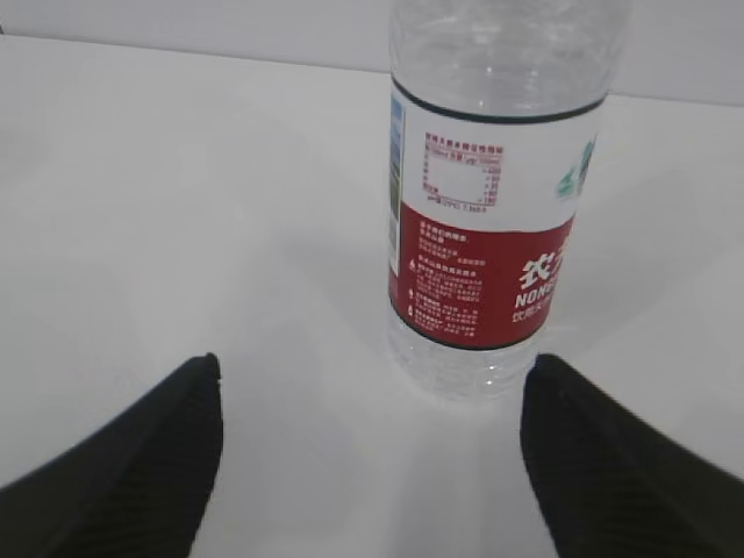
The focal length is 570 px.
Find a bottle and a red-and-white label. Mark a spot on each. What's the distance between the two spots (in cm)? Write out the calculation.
Bottle: pixel (502, 81), depth ~ 14.3 cm
Red-and-white label: pixel (484, 194), depth ~ 16.1 cm
Offset across the image ~ 2.6 cm
Depth offset = 16.1 - 14.3 = 1.8 cm
Total distance = sqrt(offset across the image**2 + depth offset**2) = sqrt(2.6**2 + 1.8**2) = 3.2 cm
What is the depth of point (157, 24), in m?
0.507
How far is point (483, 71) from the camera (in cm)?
14.3
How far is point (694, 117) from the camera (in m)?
0.399
